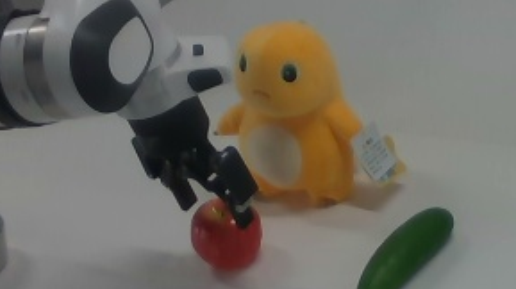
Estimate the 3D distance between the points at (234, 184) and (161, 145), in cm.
8.3
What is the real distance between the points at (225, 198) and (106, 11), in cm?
25.8
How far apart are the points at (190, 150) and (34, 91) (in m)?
0.21
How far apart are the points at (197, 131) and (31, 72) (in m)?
0.21
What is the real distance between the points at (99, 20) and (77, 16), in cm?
1.8
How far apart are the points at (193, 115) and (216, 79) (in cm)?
5.5
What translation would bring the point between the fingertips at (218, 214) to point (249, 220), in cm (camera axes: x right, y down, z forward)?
3.9, 0.5, -4.1
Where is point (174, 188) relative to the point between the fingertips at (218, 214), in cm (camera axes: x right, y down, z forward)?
-4.9, -3.0, 0.0
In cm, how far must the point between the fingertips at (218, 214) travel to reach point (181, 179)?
5.8
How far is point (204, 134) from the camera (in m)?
1.11
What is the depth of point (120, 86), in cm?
94.8
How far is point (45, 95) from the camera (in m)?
0.93
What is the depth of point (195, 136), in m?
1.10
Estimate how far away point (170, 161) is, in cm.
113.8
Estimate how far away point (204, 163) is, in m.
1.11
